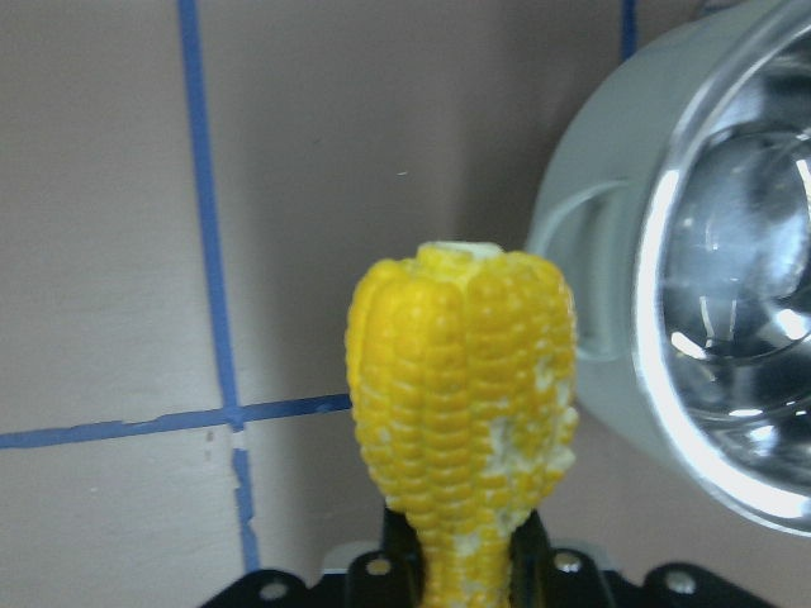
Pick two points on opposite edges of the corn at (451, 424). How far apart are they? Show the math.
Real size ~ 4.8 cm
Endpoints: (356, 428), (575, 421)
Apparent size = sqrt((575 - 356)**2 + (428 - 421)**2) = 219 px
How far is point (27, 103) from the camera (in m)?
0.305
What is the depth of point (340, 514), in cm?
36.7
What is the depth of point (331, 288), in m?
0.341
